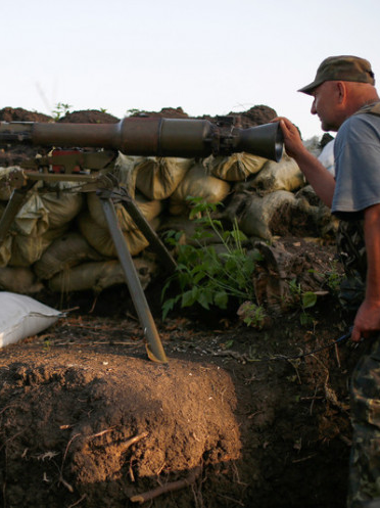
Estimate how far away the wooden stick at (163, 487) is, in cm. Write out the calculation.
Edge pixels: (131, 502), (202, 471)
Real size ≈ 34.4 cm
Size in pixels = √((202 - 131)² + (502 - 471)²) = 77 px
Focal length ≈ 540 px
Depth = focal length · real size / size in pixels = 540 · 34.4 / 77 = 241.2 cm
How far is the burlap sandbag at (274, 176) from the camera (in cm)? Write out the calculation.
Edge pixels: (250, 181), (305, 181)
Real size ≈ 39.5 cm
Size in pixels = 305 - 250 = 55 px
Depth = focal length · real size / size in pixels = 540 · 39.5 / 55 = 387.8 cm
